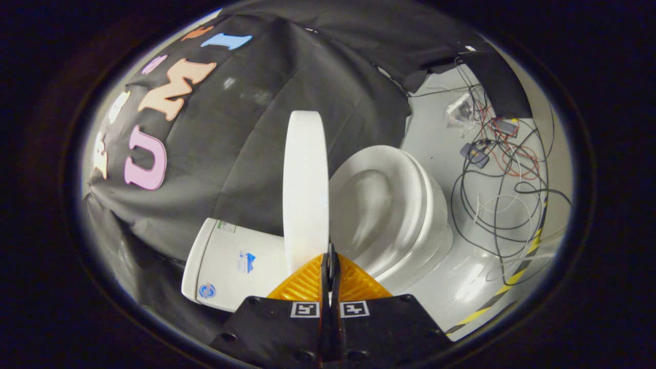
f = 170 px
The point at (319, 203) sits 13.1 centimetres from the camera.
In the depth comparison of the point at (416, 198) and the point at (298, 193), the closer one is the point at (298, 193).
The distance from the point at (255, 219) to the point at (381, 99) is 91.8 centimetres.
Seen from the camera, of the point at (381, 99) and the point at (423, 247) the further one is the point at (381, 99).
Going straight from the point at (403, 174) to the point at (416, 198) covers 5.3 centimetres.
